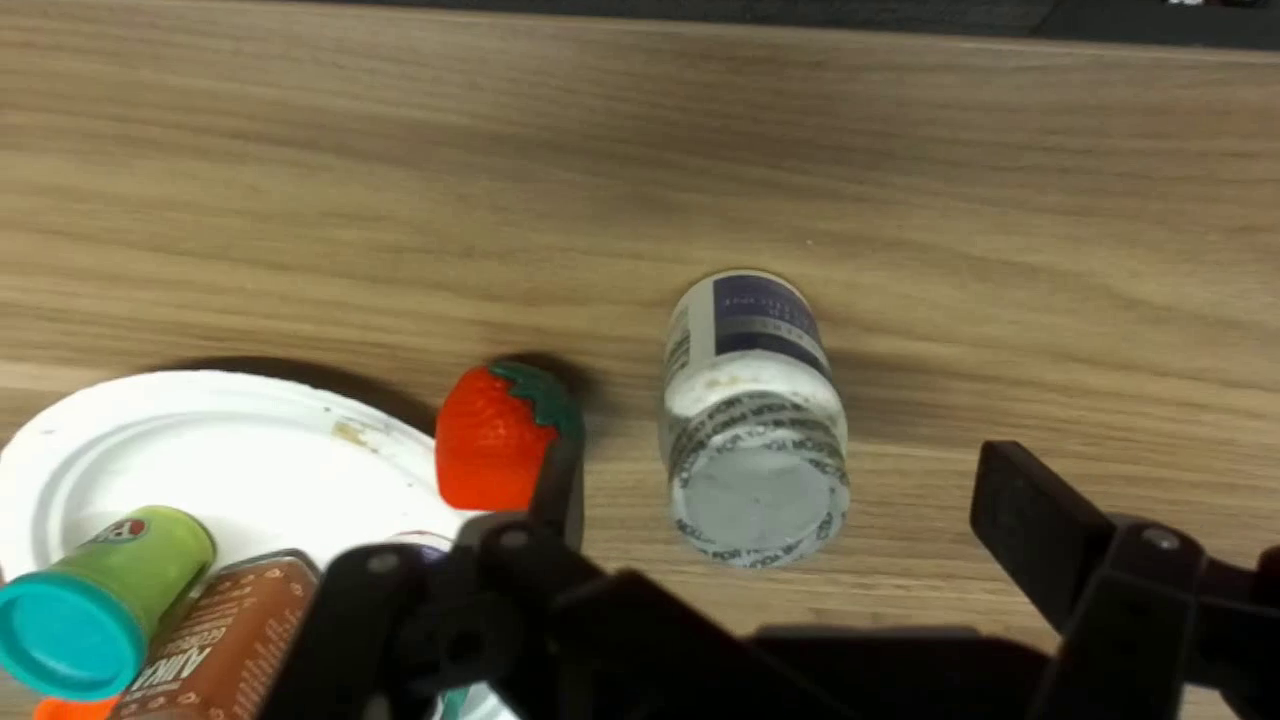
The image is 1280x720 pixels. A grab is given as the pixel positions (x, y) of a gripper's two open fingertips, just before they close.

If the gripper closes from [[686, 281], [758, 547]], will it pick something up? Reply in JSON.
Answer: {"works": true}

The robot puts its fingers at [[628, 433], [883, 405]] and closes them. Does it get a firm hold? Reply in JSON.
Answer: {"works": true}

